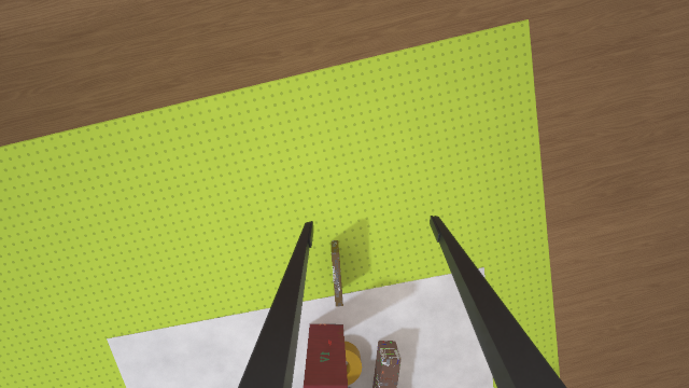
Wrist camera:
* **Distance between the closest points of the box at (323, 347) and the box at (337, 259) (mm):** 57
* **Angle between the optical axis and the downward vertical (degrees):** 12
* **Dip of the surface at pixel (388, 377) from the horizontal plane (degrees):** 0
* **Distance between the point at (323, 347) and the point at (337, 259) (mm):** 127
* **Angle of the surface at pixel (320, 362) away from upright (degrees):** 0
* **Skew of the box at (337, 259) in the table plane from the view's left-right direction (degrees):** 86
